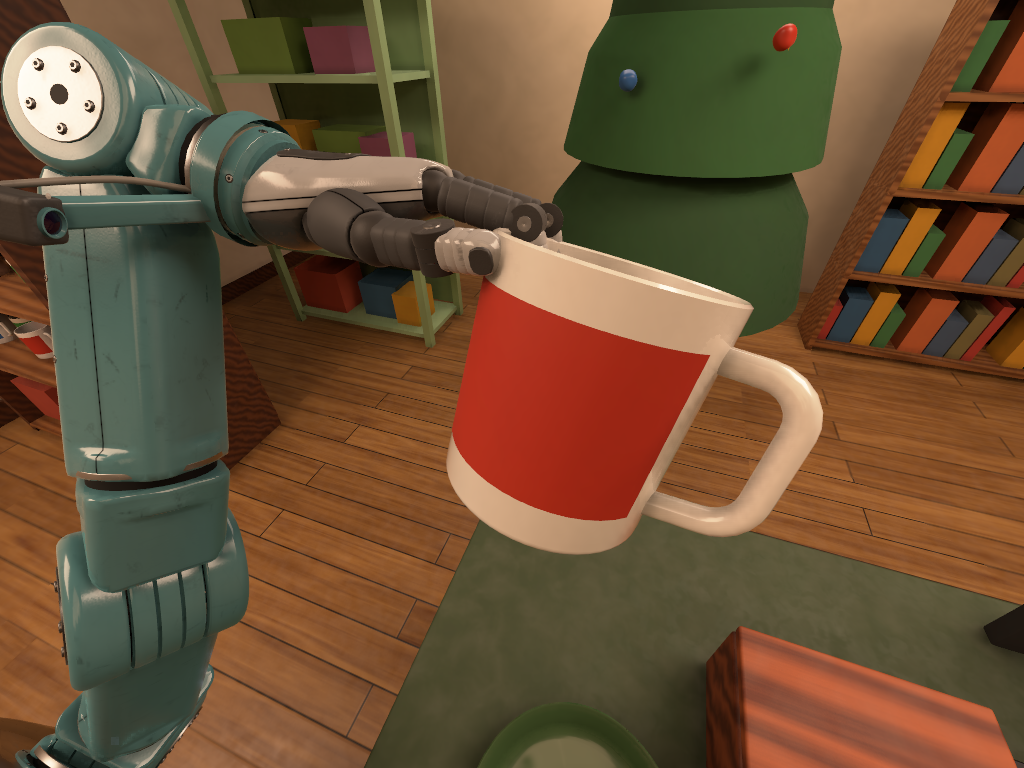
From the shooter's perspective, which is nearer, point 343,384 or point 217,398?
point 217,398

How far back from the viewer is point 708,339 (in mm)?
130

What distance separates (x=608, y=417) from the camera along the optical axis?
13.6 centimetres

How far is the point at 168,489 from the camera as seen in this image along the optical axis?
0.23 m

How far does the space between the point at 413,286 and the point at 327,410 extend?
40.87 inches

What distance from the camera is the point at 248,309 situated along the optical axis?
3247 millimetres

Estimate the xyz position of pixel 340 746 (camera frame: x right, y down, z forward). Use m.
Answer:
(-0.503, 1.064, 1.206)

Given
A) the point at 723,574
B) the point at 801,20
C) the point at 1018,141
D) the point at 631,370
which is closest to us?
the point at 631,370

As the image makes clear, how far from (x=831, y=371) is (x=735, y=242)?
62.83 inches

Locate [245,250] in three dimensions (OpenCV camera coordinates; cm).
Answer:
(-221.9, -111.1, 342.0)

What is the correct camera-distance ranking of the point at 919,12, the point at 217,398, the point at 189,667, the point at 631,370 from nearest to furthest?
the point at 631,370 → the point at 217,398 → the point at 189,667 → the point at 919,12

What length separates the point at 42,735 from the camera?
0.45 meters

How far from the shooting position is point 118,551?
223 mm

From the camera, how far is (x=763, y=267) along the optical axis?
156.2 cm

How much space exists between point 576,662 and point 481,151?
374.9 centimetres

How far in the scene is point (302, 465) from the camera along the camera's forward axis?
2.02 m

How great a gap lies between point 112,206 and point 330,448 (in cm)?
211.3

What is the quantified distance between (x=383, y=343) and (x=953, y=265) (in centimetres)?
335.5

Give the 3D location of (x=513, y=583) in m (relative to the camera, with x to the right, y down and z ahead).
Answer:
(0.003, 0.365, 0.751)

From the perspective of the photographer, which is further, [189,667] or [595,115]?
[595,115]

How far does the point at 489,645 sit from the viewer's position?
67.4cm

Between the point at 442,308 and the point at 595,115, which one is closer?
the point at 595,115

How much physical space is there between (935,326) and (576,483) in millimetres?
3385
